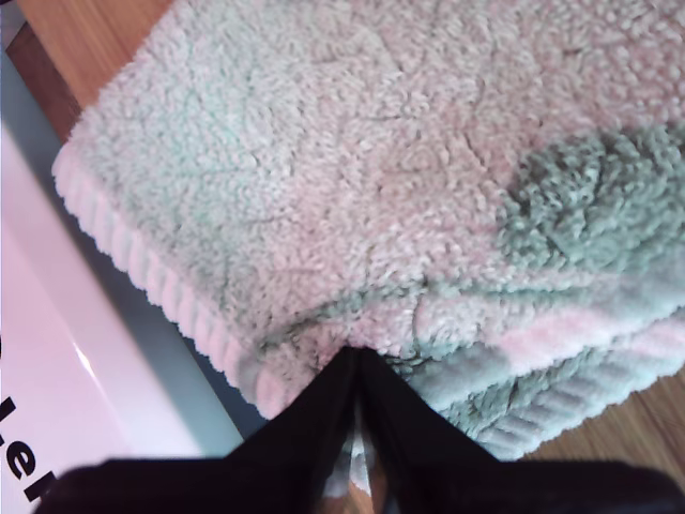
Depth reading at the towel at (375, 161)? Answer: 11.9 centimetres.
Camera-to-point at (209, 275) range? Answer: 13.3 centimetres.
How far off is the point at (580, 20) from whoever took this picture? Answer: 9.9 centimetres.
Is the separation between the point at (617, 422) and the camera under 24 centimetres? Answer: Yes.
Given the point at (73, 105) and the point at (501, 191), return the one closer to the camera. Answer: The point at (501, 191).
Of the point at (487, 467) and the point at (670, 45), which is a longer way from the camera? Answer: The point at (670, 45).
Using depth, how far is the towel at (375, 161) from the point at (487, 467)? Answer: 8.0 centimetres.
